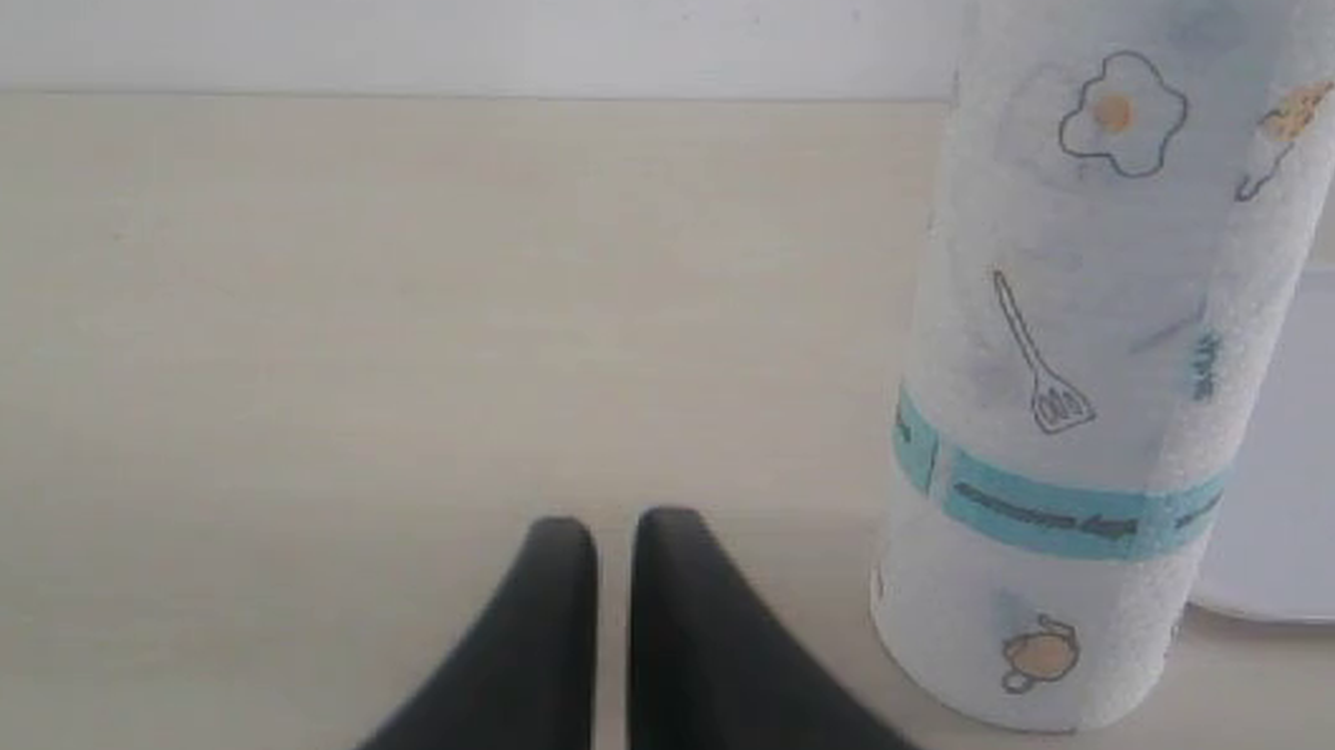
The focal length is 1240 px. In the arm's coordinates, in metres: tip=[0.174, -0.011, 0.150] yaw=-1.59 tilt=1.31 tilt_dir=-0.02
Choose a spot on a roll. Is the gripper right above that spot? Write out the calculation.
Roll: pixel (1101, 284)
Going straight down, the gripper lands: below the image
Gap right in the image: about 0.101 m
Gap up in the image: about 0.139 m
Image right, in the arm's axes = (cos(yaw), sin(yaw)) = (cos(-1.59), sin(-1.59)) = (-0.019, -1.000)
Image up, in the arm's axes = (-sin(yaw), cos(yaw)) = (1.000, -0.019)
Move = gap right * image right + gap up * image up = 0.101 * (-0.019, -1.000) + 0.139 * (1.000, -0.019) = (0.137, -0.104) m
New position = tip + move = (0.174, -0.011) + (0.137, -0.104) = (0.311, -0.115) m
Length of the move = sqrt(0.137^2 + (-0.104)^2) = 0.172 m
Lined up (within 0.02 m)? 0.172 >= 0.02, so no
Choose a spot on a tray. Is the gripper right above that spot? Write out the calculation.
Tray: pixel (1328, 458)
Going straight down, the gripper lands: below the image
Gap right in the image: about 0.242 m
Gap up in the image: about 0.238 m
Image right, in the arm's axes = (cos(yaw), sin(yaw)) = (cos(-1.59), sin(-1.59)) = (-0.019, -1.000)
Image up, in the arm's axes = (-sin(yaw), cos(yaw)) = (1.000, -0.019)
Move = gap right * image right + gap up * image up = 0.242 * (-0.019, -1.000) + 0.238 * (1.000, -0.019) = (0.233, -0.247) m
New position = tip + move = (0.174, -0.011) + (0.233, -0.247) = (0.407, -0.258) m
Length of the move = sqrt(0.233^2 + (-0.247)^2) = 0.340 m
Lined up (within 0.02 m)? 0.340 >= 0.02, so no
